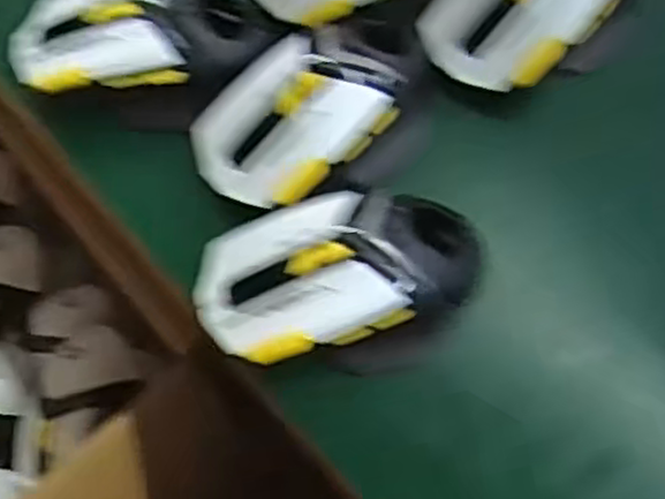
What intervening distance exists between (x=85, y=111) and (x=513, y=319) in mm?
515

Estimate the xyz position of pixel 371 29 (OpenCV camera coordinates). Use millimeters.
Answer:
(18, -101, 385)

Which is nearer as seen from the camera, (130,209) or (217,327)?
(217,327)

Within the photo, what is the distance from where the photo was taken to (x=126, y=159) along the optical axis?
1.316 feet

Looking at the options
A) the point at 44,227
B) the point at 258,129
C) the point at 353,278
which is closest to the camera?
the point at 353,278

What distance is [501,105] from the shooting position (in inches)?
15.62

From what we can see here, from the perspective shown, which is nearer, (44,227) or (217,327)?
(217,327)

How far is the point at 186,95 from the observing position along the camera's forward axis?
388mm

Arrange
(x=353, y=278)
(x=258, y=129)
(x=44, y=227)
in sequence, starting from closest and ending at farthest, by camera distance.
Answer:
(x=353, y=278), (x=258, y=129), (x=44, y=227)

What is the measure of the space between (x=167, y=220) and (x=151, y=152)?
33mm

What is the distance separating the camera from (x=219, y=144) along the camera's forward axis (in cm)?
37.5

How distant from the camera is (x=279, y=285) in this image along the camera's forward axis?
34.6cm

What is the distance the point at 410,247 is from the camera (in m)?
0.348

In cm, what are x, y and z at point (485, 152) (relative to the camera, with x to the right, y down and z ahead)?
(14.7, -9.3, 81.4)

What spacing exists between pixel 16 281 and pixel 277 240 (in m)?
0.333

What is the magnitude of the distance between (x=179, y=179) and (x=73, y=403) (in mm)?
228

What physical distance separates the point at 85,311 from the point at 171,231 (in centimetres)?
24.1

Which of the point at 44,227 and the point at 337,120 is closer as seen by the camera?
the point at 337,120

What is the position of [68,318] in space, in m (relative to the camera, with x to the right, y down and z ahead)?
(-0.190, 0.050, 0.608)

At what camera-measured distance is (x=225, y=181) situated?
0.374m

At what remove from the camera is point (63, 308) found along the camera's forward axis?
0.614 metres

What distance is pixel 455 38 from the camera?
0.393 meters

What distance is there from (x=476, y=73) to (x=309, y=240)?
114 mm
